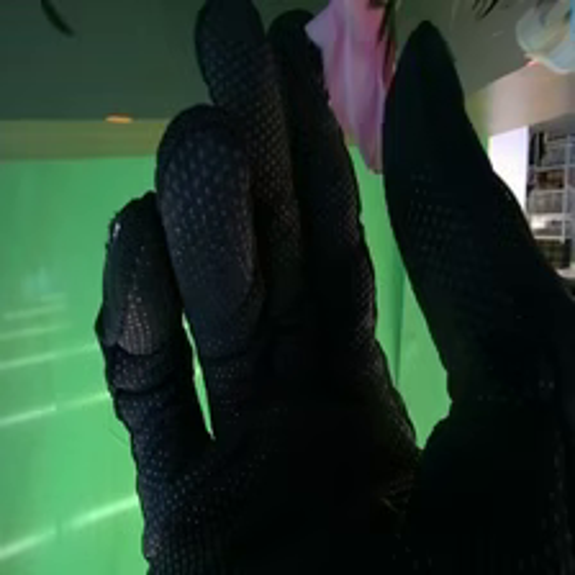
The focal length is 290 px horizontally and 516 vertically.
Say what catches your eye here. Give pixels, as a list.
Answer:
- pink flower [358,70]

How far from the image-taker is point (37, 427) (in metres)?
0.620

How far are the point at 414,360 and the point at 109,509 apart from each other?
2.933 ft

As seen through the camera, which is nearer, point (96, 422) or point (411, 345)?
point (96, 422)

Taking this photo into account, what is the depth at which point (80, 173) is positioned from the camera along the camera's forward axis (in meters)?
0.620

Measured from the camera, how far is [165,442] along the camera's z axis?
95mm

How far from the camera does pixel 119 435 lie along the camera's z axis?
656mm

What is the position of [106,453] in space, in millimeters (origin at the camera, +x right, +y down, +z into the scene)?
(-415, 213, 650)

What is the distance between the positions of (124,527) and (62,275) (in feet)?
1.140

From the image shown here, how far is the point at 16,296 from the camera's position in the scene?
0.602 m

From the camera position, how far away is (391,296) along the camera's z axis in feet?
3.025

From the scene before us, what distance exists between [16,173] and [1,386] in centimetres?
25.2

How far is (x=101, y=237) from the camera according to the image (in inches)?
25.00

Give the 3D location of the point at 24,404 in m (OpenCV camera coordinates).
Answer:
(-0.568, 0.143, 0.614)

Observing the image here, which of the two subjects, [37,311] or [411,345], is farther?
[411,345]

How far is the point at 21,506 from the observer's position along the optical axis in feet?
2.037

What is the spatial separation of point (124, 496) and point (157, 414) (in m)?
0.708
